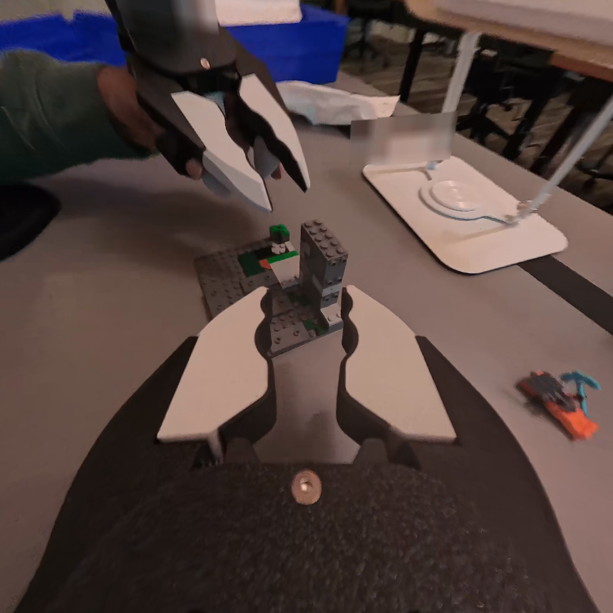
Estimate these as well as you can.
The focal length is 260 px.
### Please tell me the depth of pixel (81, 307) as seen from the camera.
8.6 in

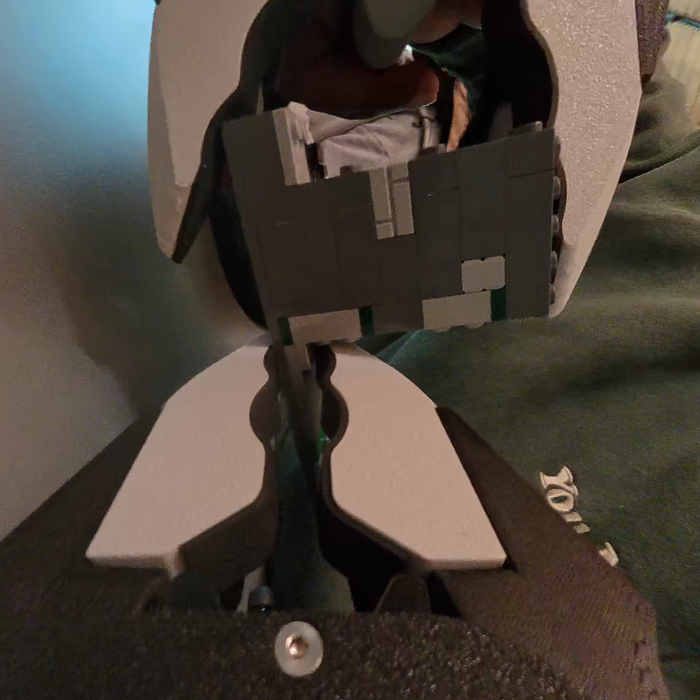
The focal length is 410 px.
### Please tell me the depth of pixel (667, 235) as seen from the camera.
10.8 in

